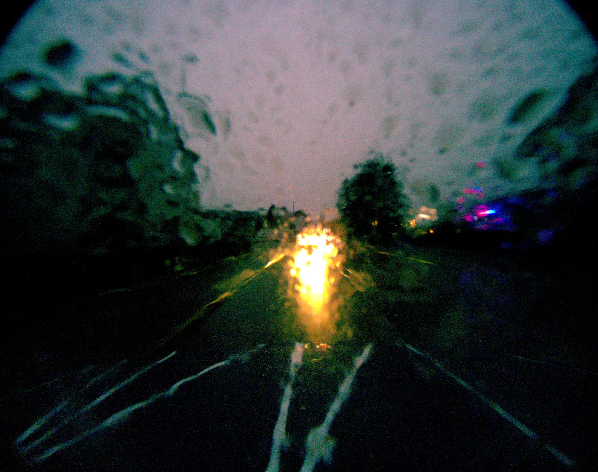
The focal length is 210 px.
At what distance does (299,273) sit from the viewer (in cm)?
935

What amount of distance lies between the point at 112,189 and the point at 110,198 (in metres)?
0.46

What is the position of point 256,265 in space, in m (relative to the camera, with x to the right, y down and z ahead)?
(-2.36, 1.47, 11.24)

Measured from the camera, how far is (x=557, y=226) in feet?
44.0

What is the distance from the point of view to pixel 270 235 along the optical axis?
176ft

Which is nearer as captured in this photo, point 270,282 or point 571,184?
point 270,282

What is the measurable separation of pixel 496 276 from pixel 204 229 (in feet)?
87.7

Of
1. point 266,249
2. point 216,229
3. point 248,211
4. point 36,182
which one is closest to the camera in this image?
point 36,182

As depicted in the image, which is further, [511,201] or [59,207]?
[511,201]

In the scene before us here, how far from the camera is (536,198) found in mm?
13406

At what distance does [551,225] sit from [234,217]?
2182 inches

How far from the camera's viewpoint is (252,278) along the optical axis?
846 centimetres

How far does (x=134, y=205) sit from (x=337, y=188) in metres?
43.6

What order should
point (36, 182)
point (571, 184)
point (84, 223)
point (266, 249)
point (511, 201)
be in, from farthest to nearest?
point (266, 249) → point (511, 201) → point (571, 184) → point (84, 223) → point (36, 182)

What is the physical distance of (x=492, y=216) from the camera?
21620 millimetres

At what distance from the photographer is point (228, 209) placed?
216ft

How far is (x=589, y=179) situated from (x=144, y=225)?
2564 centimetres

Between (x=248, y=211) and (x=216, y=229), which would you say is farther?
(x=248, y=211)

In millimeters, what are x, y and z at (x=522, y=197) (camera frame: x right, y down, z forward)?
(15846, -2937, 14966)

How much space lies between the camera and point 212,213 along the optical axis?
2299 inches

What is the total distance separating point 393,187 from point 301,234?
136 ft

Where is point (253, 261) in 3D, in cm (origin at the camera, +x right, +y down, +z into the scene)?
(-292, 142, 1317)

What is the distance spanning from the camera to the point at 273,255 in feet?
56.6
